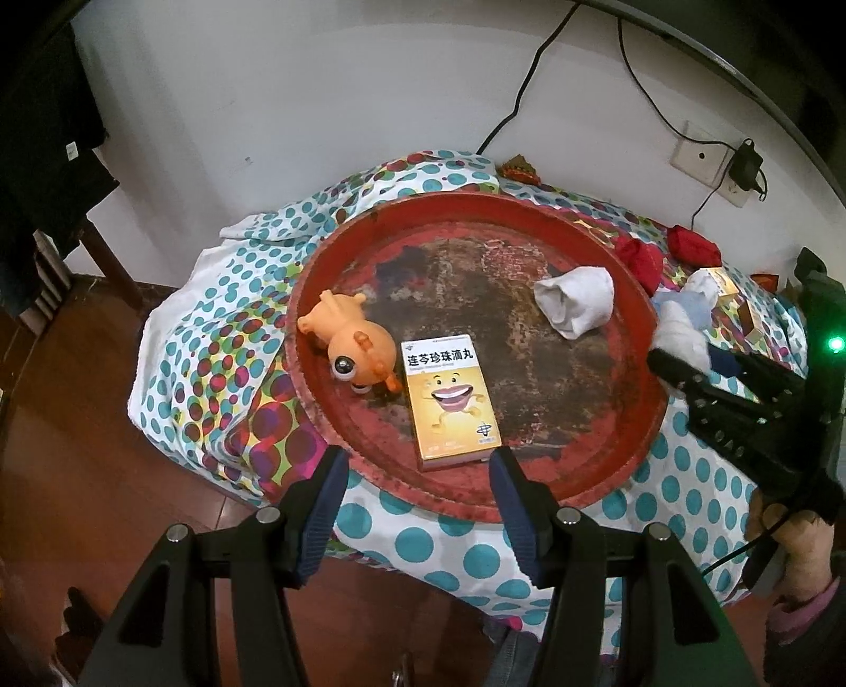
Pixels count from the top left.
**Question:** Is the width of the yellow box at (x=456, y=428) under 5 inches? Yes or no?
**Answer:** yes

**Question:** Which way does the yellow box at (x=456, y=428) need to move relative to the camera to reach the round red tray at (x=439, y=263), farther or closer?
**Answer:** farther

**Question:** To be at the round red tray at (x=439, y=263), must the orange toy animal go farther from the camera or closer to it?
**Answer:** farther

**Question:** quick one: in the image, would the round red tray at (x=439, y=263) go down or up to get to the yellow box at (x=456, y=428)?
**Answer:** down

